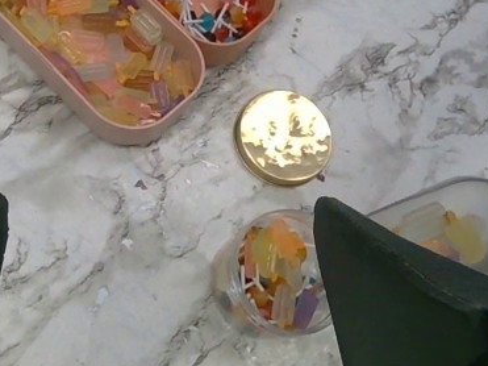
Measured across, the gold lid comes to 0.084 m.
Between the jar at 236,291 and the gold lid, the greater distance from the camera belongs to the gold lid.
